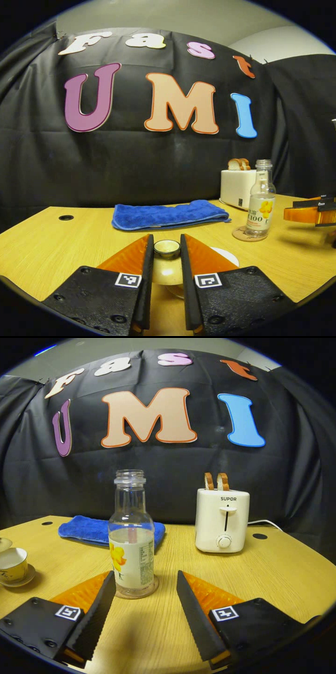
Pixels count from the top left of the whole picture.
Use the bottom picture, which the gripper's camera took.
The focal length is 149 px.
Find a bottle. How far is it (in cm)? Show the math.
Location: (131, 543)
Edges: (108, 535), (154, 533)
Span in the image = sqrt((154 - 108)**2 + (535 - 533)**2) = 46 px
True span ~ 5.4 cm
Distance from the camera = focal length * true span / span in the image = 149 * 5.4 / 46 = 17.5 cm
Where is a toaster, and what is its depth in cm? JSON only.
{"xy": [222, 519], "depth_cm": 29.3}
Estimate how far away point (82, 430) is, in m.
0.544
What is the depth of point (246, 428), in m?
0.392
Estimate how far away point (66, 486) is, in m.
0.641
